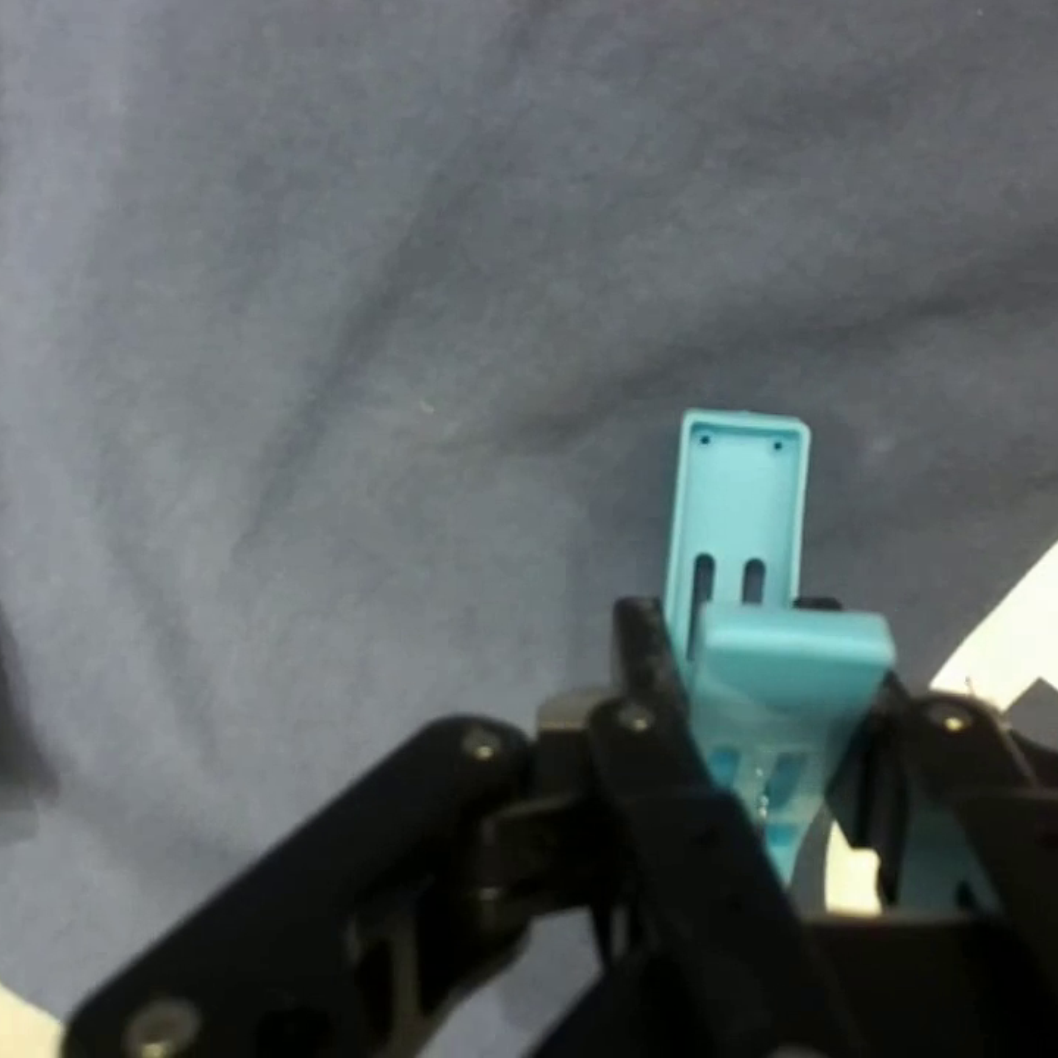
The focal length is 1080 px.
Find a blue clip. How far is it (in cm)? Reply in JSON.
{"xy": [783, 666], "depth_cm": 13.7}
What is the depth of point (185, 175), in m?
0.190
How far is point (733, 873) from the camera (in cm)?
9.2
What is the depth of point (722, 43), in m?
0.179
